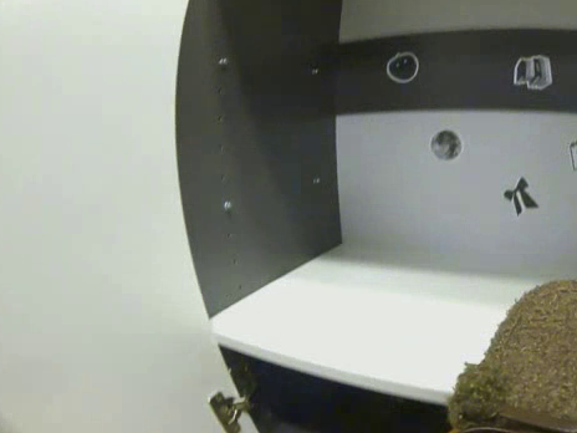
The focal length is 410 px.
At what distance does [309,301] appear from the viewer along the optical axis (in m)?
0.400

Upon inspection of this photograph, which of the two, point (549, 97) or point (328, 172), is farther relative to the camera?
point (328, 172)

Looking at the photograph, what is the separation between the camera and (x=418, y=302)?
1.170 ft

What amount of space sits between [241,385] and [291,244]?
196 mm

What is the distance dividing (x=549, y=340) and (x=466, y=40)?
433 millimetres

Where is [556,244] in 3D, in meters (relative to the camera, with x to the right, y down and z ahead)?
(0.311, 0.035, 0.387)

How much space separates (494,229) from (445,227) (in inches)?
2.52

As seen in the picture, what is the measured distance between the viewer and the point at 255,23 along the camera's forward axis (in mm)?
398

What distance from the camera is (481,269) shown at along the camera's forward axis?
41.0 cm

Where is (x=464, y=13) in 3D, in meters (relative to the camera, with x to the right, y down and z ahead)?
(0.180, -0.293, 0.402)

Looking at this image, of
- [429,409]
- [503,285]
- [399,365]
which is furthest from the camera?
[429,409]

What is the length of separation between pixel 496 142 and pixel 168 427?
489 millimetres

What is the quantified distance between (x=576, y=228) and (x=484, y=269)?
12.6cm

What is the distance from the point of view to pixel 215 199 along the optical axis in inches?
15.53

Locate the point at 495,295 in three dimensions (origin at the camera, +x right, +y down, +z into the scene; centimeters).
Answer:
(20.0, 8.9, 34.3)

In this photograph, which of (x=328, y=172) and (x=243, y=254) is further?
(x=328, y=172)

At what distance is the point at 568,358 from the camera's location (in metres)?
0.101

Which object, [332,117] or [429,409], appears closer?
[429,409]

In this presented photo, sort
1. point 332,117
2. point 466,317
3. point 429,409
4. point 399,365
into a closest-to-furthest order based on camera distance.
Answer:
point 399,365, point 466,317, point 429,409, point 332,117

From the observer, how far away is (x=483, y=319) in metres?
0.301

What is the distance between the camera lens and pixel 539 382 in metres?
0.099

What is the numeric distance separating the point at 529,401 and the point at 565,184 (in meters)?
0.378

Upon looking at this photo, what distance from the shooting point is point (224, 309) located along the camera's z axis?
16.02 inches
